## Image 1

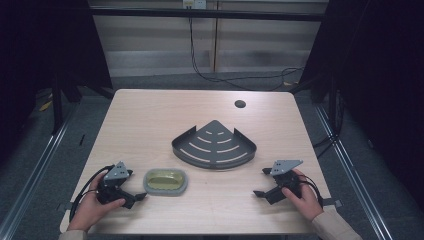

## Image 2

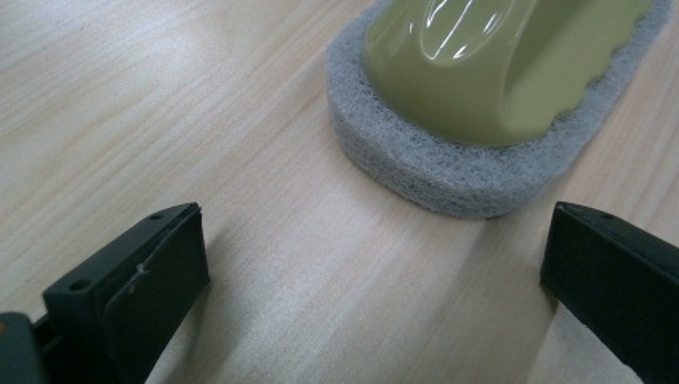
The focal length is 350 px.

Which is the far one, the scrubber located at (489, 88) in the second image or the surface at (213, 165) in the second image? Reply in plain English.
The surface at (213, 165) in the second image, I'd say.
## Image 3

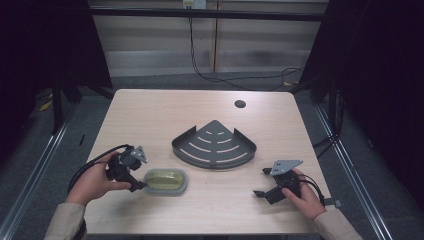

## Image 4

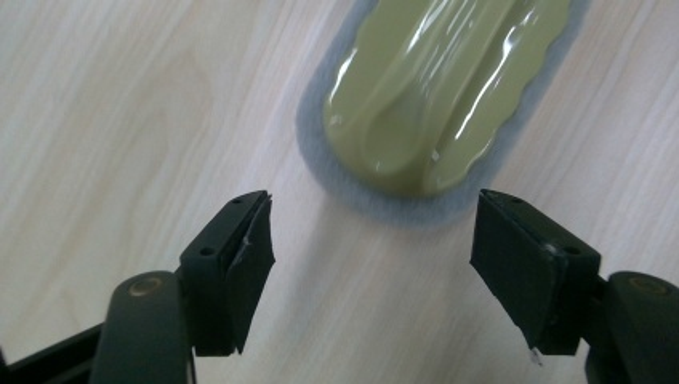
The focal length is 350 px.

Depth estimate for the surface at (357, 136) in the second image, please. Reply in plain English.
Estimated at 9.8cm.
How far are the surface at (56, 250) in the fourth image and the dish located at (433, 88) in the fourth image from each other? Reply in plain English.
That's roughly 17.9cm.
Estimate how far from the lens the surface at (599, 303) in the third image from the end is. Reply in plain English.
It's about 7.1cm away.
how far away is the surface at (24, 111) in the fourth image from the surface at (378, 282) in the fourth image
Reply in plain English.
18.2cm or so.
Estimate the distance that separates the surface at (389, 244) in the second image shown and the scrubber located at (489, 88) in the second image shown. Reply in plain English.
approx 5.0cm
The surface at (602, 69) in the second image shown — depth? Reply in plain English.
I'd estimate 9.9cm.
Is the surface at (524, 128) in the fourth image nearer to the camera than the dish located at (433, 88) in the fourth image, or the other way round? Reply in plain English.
The dish located at (433, 88) in the fourth image sits closer.
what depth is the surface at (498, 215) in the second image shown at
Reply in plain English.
The surface at (498, 215) in the second image shown sits about 10.4cm away.
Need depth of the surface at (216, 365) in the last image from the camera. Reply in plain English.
About 15.7cm.
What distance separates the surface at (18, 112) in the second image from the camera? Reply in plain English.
Somewhere near 12.2cm.
